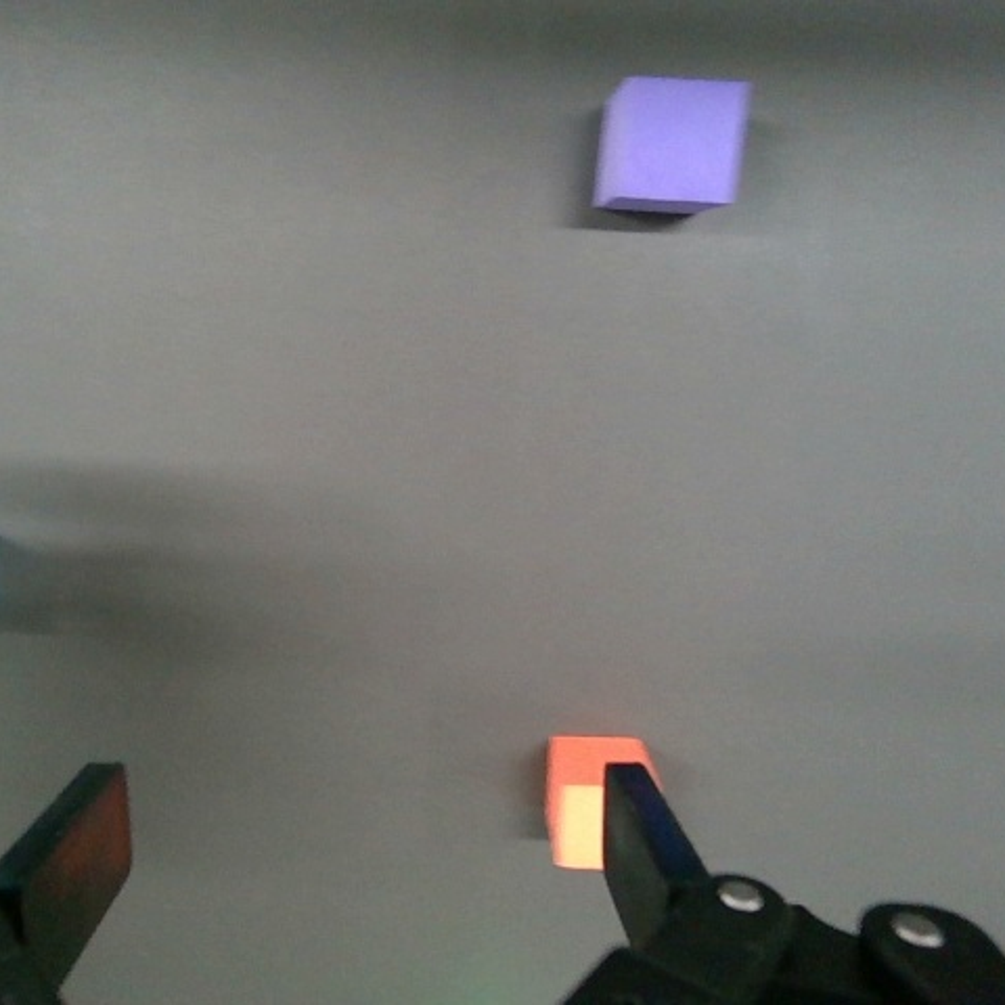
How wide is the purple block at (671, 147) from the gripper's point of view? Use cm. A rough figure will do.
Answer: 7 centimeters
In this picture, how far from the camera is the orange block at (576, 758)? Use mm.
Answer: 552 millimeters
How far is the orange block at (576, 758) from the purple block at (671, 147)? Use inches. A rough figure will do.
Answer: 15 inches
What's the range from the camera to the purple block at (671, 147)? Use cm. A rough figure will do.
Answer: 43 centimeters
